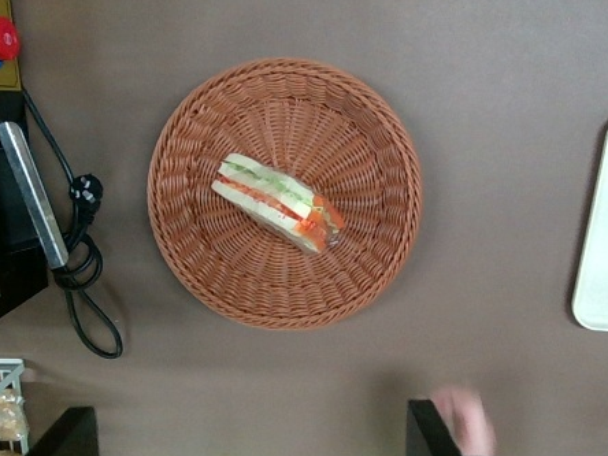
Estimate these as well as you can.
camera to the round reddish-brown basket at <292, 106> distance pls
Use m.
Roughly 0.589 m.
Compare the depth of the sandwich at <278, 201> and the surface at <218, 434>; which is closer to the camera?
That's the sandwich at <278, 201>.
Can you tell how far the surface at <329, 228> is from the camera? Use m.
About 0.583 m from the camera.
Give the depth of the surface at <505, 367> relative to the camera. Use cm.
Somewhere near 66.1 cm.
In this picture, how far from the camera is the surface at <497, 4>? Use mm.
Around 569 mm.
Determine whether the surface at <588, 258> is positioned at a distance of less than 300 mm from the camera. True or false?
false
